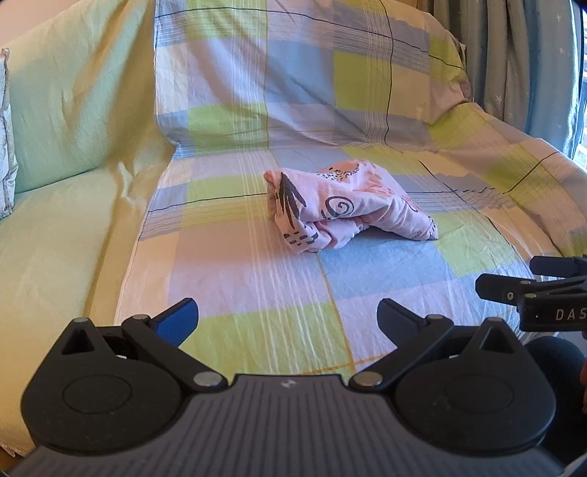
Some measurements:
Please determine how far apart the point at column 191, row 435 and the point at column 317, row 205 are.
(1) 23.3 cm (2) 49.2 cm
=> 1
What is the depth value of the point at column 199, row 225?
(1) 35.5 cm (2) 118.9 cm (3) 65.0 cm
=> 1
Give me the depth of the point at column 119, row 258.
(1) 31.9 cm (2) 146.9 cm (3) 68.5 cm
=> 1
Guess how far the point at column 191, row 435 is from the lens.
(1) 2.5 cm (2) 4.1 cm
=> 2
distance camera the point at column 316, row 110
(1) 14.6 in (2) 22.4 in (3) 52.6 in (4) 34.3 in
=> 2
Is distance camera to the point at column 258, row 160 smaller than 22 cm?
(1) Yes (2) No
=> 2
